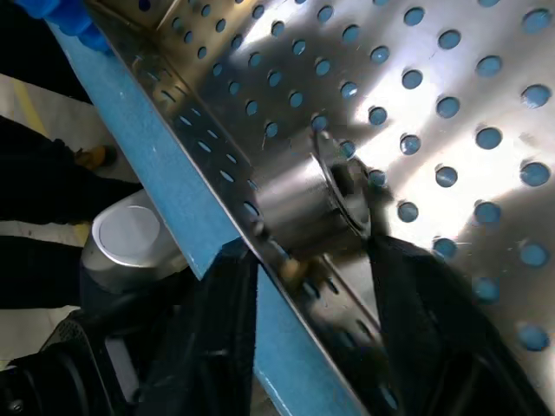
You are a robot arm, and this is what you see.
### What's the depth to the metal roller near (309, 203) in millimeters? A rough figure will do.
Along the camera's viewing axis, the metal roller near (309, 203) is 86mm out.

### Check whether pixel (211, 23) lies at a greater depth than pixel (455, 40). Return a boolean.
True

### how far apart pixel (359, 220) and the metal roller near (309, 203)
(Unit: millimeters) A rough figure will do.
The real-world distance between pixel (359, 220) and the metal roller near (309, 203) is approximately 16mm.

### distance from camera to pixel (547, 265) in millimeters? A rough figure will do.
The camera's distance to pixel (547, 265) comes out to 91mm.

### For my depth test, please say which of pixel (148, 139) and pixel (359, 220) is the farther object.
Of the pair pixel (148, 139) and pixel (359, 220), the one farther out is pixel (148, 139).

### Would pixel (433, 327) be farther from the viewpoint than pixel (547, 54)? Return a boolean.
False

